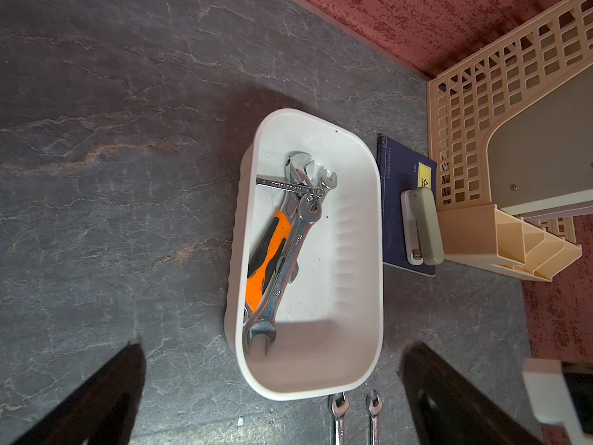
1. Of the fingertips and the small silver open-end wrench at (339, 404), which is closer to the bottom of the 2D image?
the small silver open-end wrench at (339, 404)
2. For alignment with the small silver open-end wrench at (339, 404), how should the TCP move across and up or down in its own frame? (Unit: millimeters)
right 77 millimeters / down 251 millimeters
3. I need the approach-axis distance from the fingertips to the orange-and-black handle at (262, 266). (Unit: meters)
approx. 0.16 meters
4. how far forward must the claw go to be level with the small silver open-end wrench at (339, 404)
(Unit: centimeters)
approx. 12 centimeters
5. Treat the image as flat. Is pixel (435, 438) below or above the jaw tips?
below
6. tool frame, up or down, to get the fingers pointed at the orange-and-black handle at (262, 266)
down
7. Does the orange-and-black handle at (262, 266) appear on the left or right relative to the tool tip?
left
